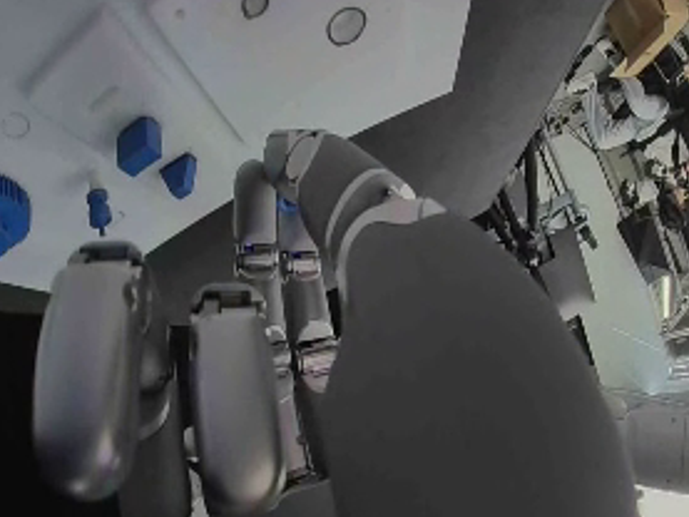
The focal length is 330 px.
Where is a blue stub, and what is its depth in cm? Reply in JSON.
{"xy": [138, 145], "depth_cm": 13.3}
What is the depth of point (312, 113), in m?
0.206
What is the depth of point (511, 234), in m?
0.807
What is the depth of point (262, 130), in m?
0.197
